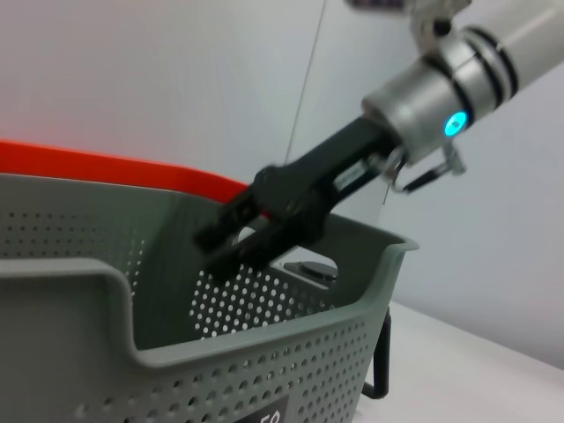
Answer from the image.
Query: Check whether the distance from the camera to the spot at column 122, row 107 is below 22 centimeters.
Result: No.
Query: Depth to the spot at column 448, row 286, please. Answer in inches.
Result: Around 38.2 inches.
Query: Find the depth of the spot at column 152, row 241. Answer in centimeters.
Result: Roughly 50.3 centimeters from the viewpoint.
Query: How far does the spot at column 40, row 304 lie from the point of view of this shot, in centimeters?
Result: 15.3 centimeters.
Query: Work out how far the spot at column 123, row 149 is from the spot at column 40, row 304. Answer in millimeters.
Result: It comes to 345 millimeters.
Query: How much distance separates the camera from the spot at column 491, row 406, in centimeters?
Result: Depth: 62.2 centimeters.
